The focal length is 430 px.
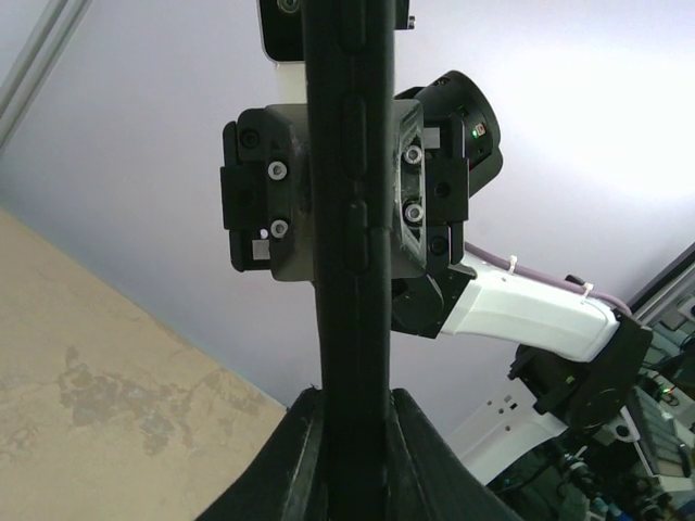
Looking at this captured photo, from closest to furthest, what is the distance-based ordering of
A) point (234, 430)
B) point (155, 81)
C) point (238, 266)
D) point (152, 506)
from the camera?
point (238, 266) → point (152, 506) → point (234, 430) → point (155, 81)

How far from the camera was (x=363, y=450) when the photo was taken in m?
0.078

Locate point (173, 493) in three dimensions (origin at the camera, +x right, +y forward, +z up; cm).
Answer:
(-19.4, 46.3, -25.5)

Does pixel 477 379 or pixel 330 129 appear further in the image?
pixel 477 379

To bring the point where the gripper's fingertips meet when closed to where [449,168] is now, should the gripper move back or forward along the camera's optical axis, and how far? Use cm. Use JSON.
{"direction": "forward", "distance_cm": 8.6}

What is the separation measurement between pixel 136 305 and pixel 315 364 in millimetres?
325

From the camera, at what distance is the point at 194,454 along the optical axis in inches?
20.61

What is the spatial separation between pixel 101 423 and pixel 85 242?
1.220 feet

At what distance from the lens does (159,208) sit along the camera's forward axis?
2.316 feet

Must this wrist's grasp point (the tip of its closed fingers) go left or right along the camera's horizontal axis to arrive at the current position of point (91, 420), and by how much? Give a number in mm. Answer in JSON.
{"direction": "left", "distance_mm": 286}

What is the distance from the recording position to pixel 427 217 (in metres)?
0.182

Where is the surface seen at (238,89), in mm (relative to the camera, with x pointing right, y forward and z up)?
(-172, 656, 268)

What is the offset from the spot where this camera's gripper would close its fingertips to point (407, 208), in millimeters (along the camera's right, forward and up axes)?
(20, 62, 53)

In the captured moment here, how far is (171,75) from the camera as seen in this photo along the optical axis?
64.9 centimetres

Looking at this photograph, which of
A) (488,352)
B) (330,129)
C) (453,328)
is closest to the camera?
(330,129)

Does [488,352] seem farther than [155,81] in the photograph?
Yes

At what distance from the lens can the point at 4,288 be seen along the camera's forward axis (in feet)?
1.722

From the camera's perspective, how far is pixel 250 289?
74.6cm

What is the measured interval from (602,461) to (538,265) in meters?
1.304

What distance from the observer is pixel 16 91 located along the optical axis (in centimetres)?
63.7

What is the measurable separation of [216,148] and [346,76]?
67.2 cm

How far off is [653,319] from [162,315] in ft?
2.856

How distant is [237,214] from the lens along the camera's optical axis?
0.596 ft

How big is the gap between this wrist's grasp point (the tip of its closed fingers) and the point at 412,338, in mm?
708

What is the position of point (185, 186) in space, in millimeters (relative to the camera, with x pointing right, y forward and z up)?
(-270, 696, 125)

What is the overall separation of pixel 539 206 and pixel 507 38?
26.7 centimetres

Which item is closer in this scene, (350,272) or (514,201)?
(350,272)
